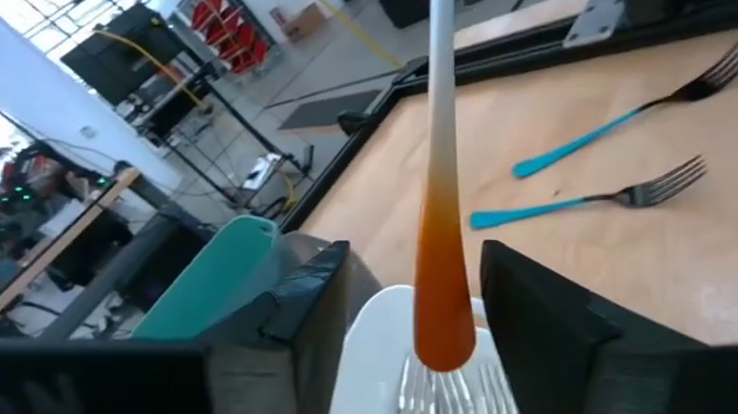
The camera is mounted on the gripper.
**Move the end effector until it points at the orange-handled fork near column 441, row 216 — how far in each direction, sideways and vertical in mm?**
6 millimeters right / 17 millimeters up

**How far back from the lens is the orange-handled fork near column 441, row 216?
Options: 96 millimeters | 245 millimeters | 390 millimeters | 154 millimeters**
96 millimeters

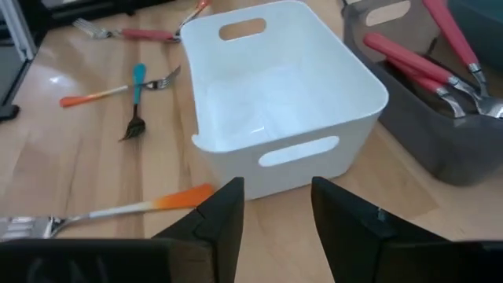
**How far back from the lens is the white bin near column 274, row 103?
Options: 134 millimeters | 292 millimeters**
292 millimeters

